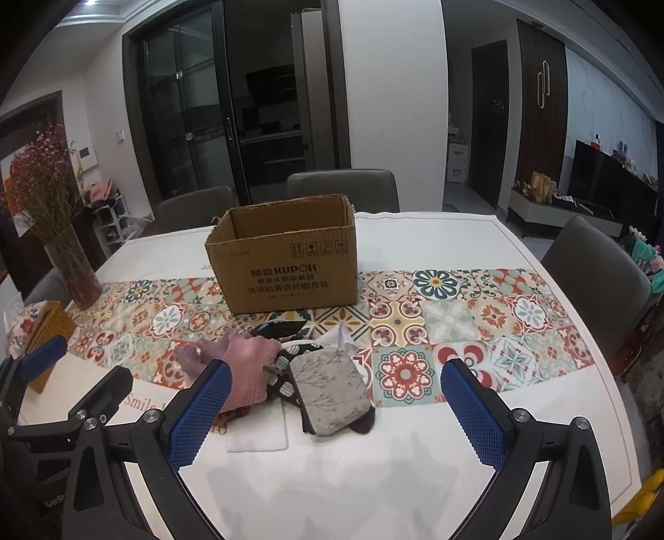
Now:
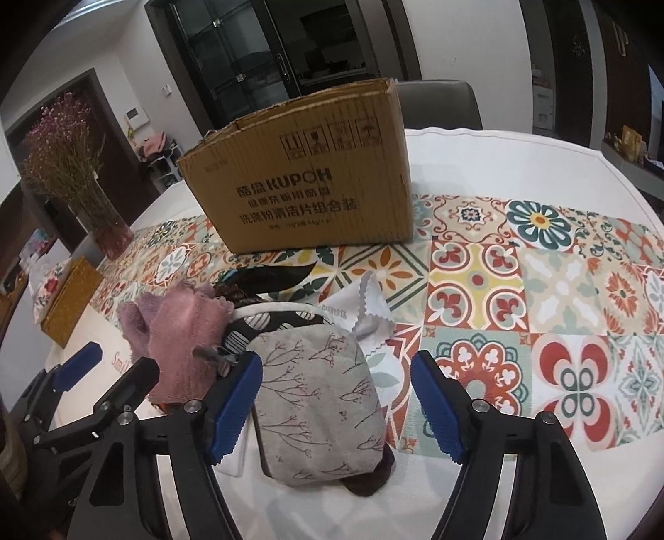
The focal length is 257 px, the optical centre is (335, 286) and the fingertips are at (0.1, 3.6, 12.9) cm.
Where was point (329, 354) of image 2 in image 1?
[337, 358]
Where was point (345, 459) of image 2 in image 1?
[355, 406]
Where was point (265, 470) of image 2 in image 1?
[308, 429]
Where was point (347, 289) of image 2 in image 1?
[329, 332]
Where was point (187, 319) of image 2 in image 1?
[251, 351]
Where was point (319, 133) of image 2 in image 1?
[314, 245]
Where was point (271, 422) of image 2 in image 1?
[311, 400]
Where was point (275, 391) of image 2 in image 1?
[310, 383]
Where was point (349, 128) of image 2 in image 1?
[331, 245]
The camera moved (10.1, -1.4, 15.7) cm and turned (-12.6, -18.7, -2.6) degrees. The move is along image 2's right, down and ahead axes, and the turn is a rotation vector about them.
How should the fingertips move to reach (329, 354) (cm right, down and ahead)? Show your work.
In image 1: (337, 358)
Lens distortion: small
Without the rotation = (337, 358) rotated by (12.6, 18.7, 2.6) degrees = (421, 303)
Parallax in x = 421 − 329 = 92 px
Pixels from centre = 421 − 335 = 86 px
Depth = (focal length × move right − pixels from centre × move ahead) / parallax = (257 × 10.1 − 86 × 15.7) / 92 = (2595.7 − 1350.2) / 92 = 1245.5 / 92 = 13.5 cm
Right of the camera = (x − centre x) × depth / focal length = (329 − 335) × 13.5 / 257 = -0.3 cm
Down from the camera = (y − centre y) × depth / focal length = (354 − 286) × 13.5 / 257 = 3.6 cm
Offset = (right, down, depth) − fingertips = (-0.3, 3.6, 13.5) − (0.1, 3.6, 12.9) = (-0.4, 0.0, 0.6) cm
Between the fingers? maybe
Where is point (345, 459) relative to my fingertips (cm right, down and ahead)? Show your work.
In image 1: (355, 406)
Lens distortion: too large to triangulate
Depth by eye ≈ 11.6 cm
Right of the camera ≈ 0.5 cm
Down from the camera ≈ 9.4 cm
Offset = (right, down, depth) − fingertips = (0.5, 9.4, 11.6) − (0.1, 3.6, 12.9) = (0.4, 5.8, -1.3) cm
Between the fingers? no
